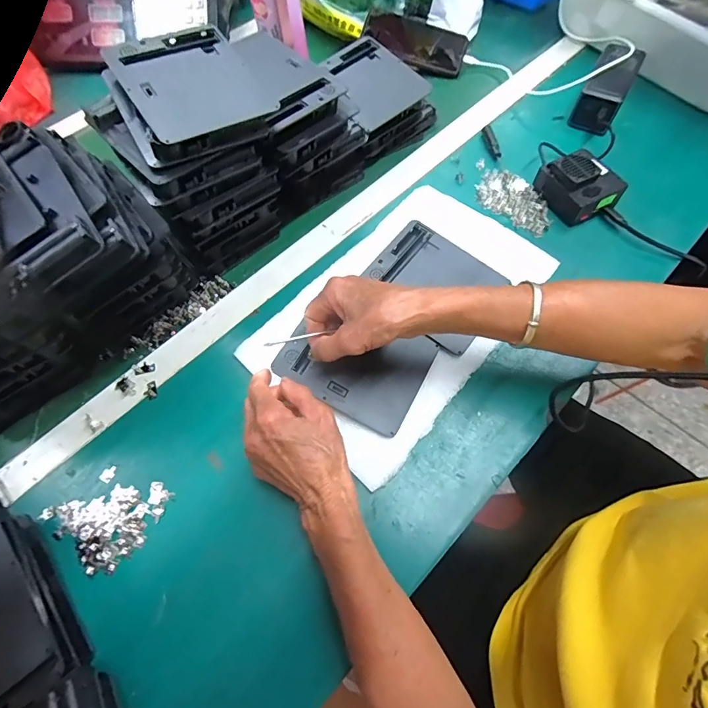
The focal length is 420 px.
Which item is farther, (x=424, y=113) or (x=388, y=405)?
(x=424, y=113)

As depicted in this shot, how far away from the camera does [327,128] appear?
0.436 m

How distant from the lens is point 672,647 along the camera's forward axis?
0.804 feet

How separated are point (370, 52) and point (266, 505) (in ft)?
1.871

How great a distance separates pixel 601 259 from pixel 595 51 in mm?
403

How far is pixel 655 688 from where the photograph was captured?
0.770 ft

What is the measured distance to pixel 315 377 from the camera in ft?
1.297

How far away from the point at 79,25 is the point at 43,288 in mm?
622

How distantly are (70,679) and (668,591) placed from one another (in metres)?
0.401

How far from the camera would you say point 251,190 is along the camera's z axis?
0.424 meters

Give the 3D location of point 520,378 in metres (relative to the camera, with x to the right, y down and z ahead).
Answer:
(0.178, 0.027, 0.447)

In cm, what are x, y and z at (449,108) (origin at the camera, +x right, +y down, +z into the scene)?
(15.5, -40.0, 67.5)

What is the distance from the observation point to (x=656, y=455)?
0.516 metres

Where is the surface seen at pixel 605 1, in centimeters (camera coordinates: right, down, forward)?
(35.1, -49.3, 58.0)

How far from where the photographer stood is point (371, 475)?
37.0cm

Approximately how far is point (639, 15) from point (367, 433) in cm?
66.5

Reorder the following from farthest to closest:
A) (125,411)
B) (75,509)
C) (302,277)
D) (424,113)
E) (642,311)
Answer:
(424,113) → (302,277) → (125,411) → (75,509) → (642,311)

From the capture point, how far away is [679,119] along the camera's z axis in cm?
58.7

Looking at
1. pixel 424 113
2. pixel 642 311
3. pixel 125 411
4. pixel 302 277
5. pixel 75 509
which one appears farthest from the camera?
pixel 424 113

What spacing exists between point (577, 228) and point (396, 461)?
1.155 ft

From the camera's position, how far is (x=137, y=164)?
364mm

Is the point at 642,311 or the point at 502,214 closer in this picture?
the point at 642,311

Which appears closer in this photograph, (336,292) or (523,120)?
(336,292)
